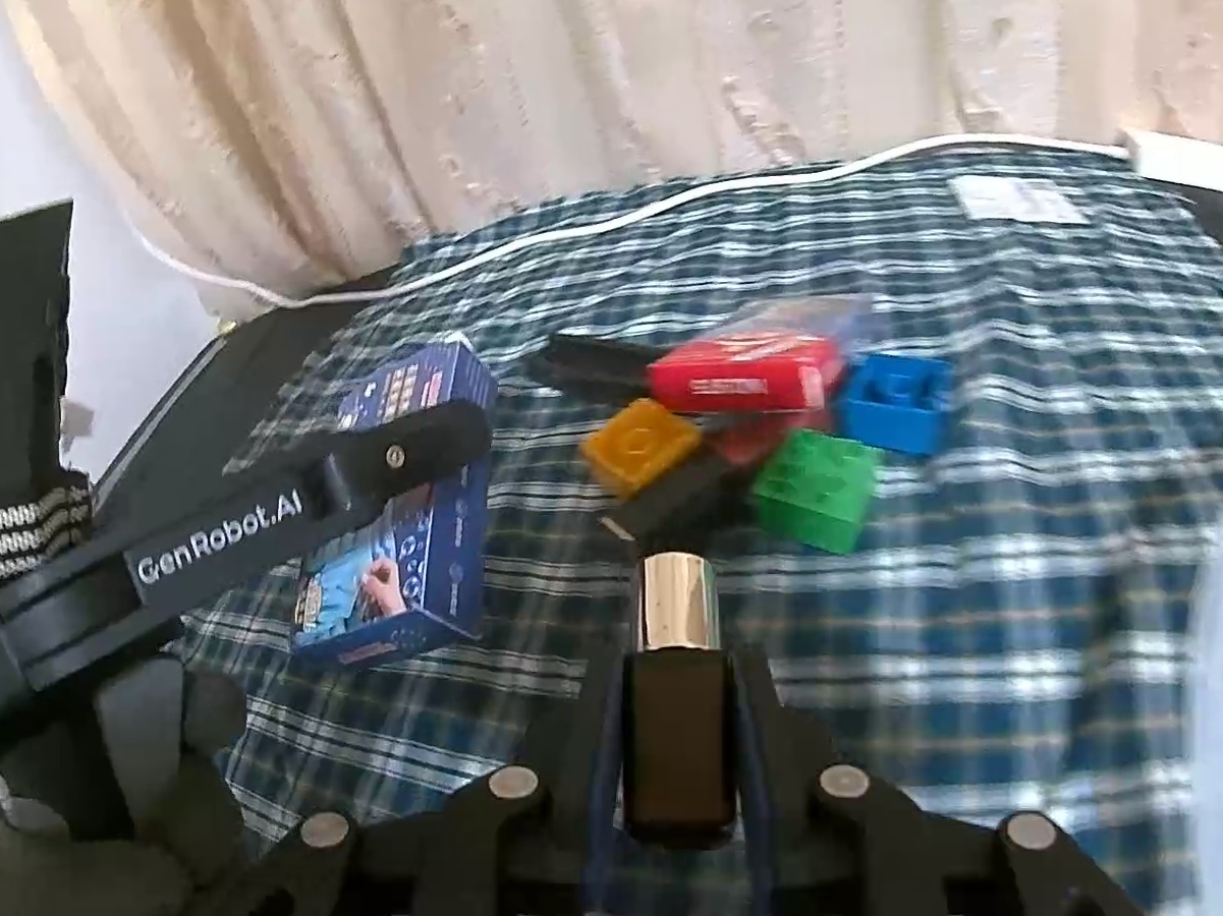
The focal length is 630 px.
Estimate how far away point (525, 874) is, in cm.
6.4
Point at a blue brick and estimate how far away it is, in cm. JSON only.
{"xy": [892, 403], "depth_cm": 20.7}
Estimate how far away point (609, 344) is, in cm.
28.4
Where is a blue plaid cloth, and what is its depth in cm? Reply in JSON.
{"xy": [994, 651], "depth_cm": 15.4}
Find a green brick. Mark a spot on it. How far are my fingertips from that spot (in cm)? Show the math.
Where the fingertips would meet: at (680, 676), depth ≈ 12.9 cm
Green brick: at (814, 491), depth ≈ 18.8 cm
Ahead = object depth − fingertip depth = 18.8 − 12.9 = 5.9 cm
Right of the fingertips ≈ 4.1 cm
Down from the fingertips ≈ -4.0 cm
Distance = √(ahead² + right² + down²) = √(5.9² + 4.1² + (-4.0)²) = 8.2 cm
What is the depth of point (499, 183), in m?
0.48
